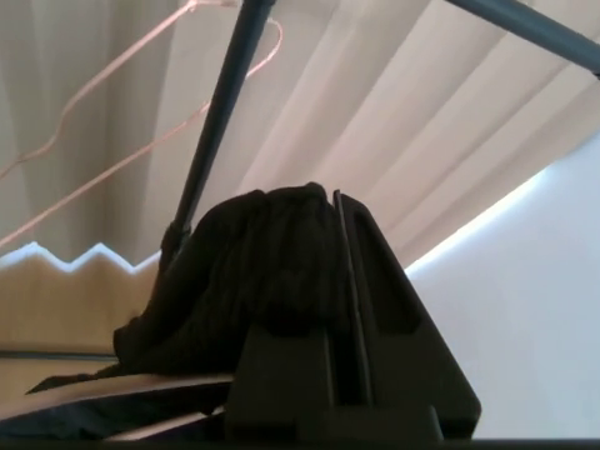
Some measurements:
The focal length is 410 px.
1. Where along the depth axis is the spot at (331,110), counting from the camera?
870 mm
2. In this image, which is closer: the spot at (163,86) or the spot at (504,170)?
the spot at (163,86)
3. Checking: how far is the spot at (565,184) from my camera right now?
1018 mm
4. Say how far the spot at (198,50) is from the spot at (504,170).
838 mm
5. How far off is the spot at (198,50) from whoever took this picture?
691 mm
